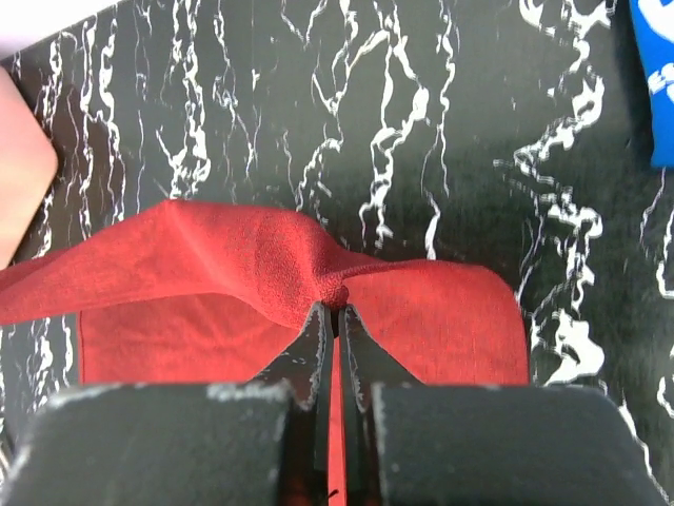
Looking at pixel (x=429, y=212) and the blue cloth at (x=655, y=84), what sits nearer the lens is the blue cloth at (x=655, y=84).
A straight line from the napkin at (x=211, y=265) to the blue cloth at (x=655, y=84) would be 286mm long.
Relative to the camera, the napkin at (x=211, y=265) sits at a depth of 301mm.
Pixel (x=620, y=59) has a depth from the camera of 240mm.
The camera sees pixel (x=364, y=334) at a depth of 108mm.
The nearer to the camera, of pixel (x=535, y=169) and pixel (x=229, y=371), is pixel (x=535, y=169).
The actual distance between pixel (x=229, y=371) and pixel (x=652, y=311) is close to 314mm.
In camera coordinates, pixel (x=652, y=311) has a depth of 233mm.
